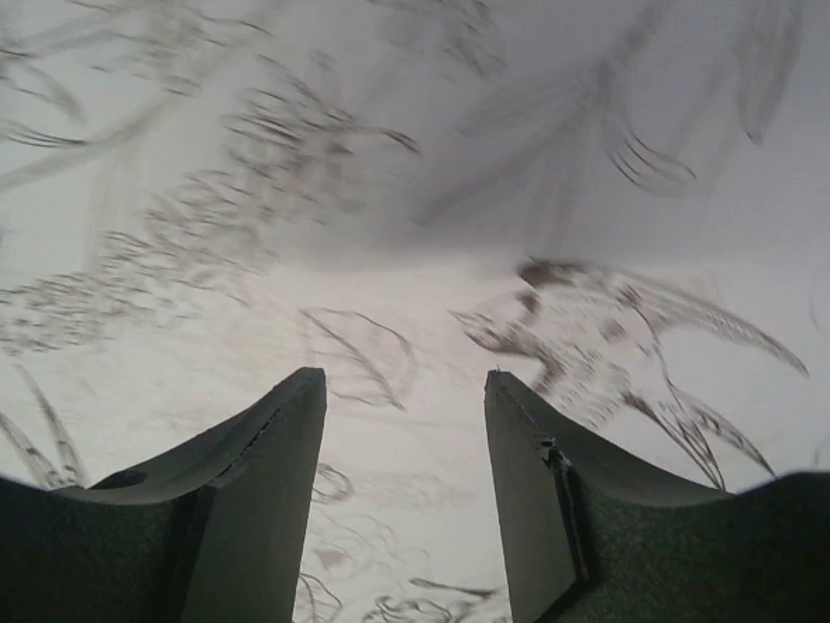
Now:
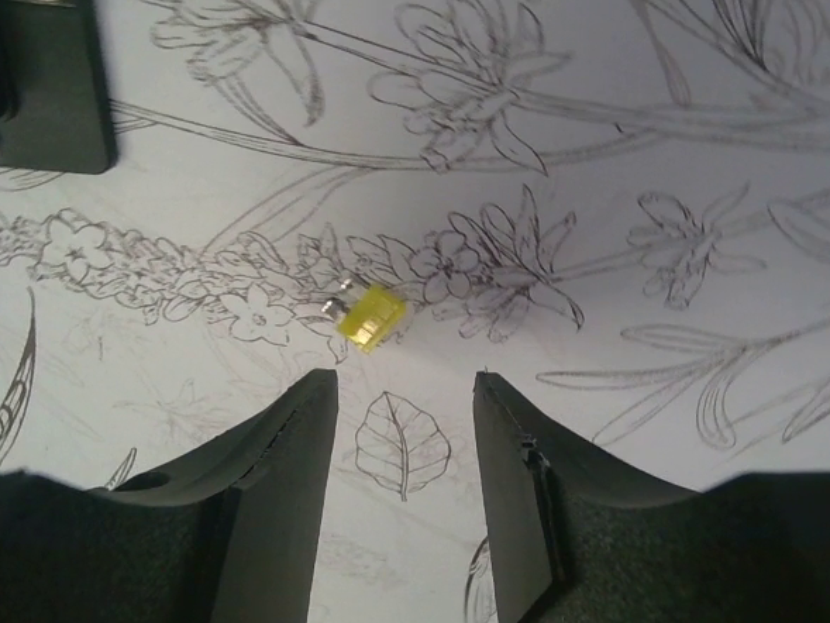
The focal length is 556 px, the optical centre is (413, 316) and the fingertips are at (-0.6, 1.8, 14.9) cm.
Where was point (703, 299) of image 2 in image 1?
[513, 44]
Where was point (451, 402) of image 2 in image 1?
[365, 291]
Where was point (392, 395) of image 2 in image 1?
[310, 310]
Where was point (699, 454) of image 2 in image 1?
[660, 209]
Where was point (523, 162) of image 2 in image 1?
[240, 37]
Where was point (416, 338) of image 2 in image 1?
[289, 249]
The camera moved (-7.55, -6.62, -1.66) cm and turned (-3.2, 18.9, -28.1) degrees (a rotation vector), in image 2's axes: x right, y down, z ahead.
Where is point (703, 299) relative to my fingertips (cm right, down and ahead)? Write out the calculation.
Match in image 1: (513, 44)
Lens distortion: small
With the camera's turn undone = (513, 44) rotated by (3.2, -18.9, 28.1) degrees = (458, 53)
Disparity in y = 53 − 299 = -246 px
Pixels from centre = 53 − 316 = -263 px
Depth = (focal length × move down − pixels from centre × move ahead) / disparity = (556 × (-6.62) − (-263) × (-1.66)) / (-246) = (-3680.72 − 436.58) / (-246) = -4117.3 / (-246) = 16.7 cm
Right of the camera = (x − centre x) × depth / focal length = (703 − 413) × 16.7 / 556 = 8.7 cm
Down from the camera = (y − centre y) × depth / focal length = (299 − 316) × 16.7 / 556 = -0.5 cm
From the fingertips = (right, down, depth) − fingertips = (8.7, -0.5, 16.7) − (-0.6, 1.8, 14.9) = (9.3, -2.3, 1.8) cm
If I closed now, would that point be between the fingertips? no
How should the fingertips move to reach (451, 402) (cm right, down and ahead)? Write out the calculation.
Match in image 1: (365, 291)
Lens distortion: small
With the camera's turn undone = (365, 291) rotated by (3.2, -18.9, 28.1) degrees = (202, 189)
Disparity in x = 202 − 451 = -249 px
Pixels from centre = 202 − 413 = -211 px
Depth = (focal length × move right − pixels from centre × move ahead) / disparity = (556 × (-7.55) − (-211) × (-1.66)) / (-249) = (-4197.8 − 350.26) / (-249) = -4548.06 / (-249) = 18.3 cm
Right of the camera = (x − centre x) × depth / focal length = (451 − 413) × 18.3 / 556 = 1.3 cm
Down from the camera = (y − centre y) × depth / focal length = (402 − 316) × 18.3 / 556 = 2.8 cm
From the fingertips = (right, down, depth) − fingertips = (1.3, 2.8, 18.3) − (-0.6, 1.8, 14.9) = (1.9, 1.0, 3.4) cm
If I closed now, would that point be between the fingertips? no
